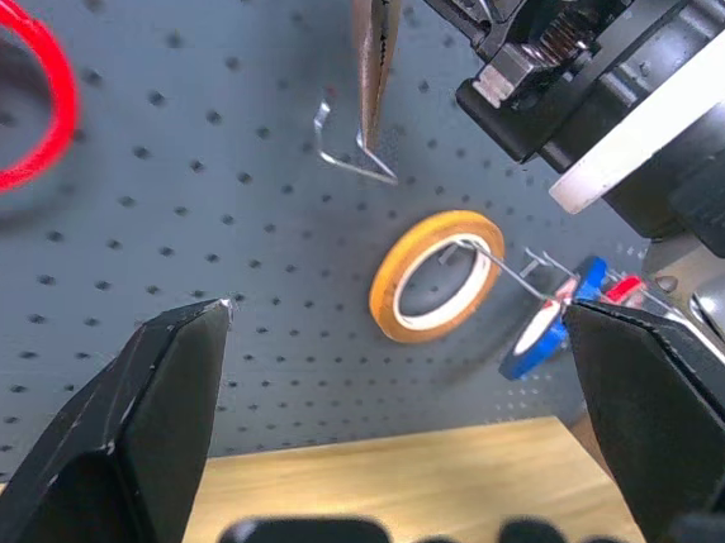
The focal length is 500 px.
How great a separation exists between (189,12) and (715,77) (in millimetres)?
176

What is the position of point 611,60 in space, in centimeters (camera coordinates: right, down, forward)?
(5.2, -4.4, 10.4)

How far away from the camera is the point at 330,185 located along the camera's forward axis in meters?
0.266

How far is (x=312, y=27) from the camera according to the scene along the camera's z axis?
0.696 ft

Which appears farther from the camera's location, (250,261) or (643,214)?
(250,261)

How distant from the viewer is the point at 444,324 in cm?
38.2

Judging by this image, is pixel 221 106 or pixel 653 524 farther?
pixel 221 106

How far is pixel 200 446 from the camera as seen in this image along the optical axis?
0.281ft

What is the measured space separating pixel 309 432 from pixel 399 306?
13.8 centimetres

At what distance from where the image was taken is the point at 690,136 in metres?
0.103

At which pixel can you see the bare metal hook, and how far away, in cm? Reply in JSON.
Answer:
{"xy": [327, 157], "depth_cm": 25.3}

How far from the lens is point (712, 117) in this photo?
0.329 feet

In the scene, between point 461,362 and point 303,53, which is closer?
point 303,53

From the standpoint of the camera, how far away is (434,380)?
1.440 ft

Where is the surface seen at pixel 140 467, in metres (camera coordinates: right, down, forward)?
(-0.029, 0.026, 0.064)

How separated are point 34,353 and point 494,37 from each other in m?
0.261

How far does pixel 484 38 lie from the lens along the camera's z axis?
0.362ft

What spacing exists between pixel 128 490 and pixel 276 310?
24.3cm
